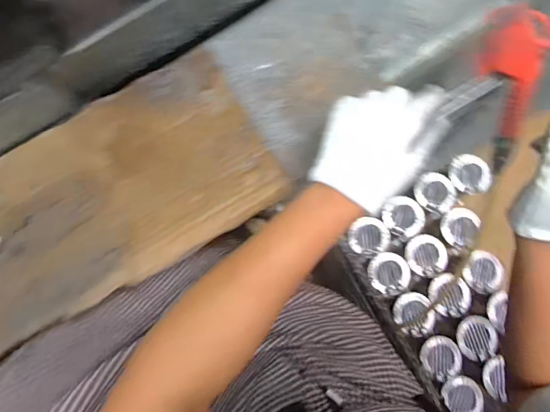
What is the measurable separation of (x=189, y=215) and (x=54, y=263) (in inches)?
6.16

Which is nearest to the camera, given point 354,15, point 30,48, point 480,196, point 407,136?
point 407,136

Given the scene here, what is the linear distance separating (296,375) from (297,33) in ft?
1.388

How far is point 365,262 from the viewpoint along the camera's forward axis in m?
0.907

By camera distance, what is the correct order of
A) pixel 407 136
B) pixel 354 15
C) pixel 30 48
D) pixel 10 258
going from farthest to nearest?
pixel 354 15, pixel 10 258, pixel 30 48, pixel 407 136

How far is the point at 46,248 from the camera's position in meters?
0.466

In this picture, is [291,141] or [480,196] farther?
[480,196]

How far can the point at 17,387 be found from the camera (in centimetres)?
43.4

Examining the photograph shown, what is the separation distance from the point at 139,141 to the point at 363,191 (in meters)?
0.271

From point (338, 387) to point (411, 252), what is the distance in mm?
466

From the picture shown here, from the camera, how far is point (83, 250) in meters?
0.457

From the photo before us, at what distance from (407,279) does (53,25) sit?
0.752 m

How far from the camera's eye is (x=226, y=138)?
463mm

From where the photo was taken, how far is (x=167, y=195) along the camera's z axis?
1.510ft

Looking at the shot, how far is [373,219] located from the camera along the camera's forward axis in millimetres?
877

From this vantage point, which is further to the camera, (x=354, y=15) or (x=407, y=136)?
(x=354, y=15)

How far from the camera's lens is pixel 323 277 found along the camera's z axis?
1049 millimetres

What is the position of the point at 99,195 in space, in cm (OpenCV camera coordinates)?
(-19.5, -1.1, 46.2)

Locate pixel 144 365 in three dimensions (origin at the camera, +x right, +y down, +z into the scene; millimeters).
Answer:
(-90, 112, 284)

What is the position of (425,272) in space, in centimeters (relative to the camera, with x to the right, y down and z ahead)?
(33.5, 14.9, 85.3)

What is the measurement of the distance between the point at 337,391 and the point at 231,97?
367 millimetres

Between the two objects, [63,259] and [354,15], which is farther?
[354,15]

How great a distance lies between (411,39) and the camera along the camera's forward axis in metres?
0.533
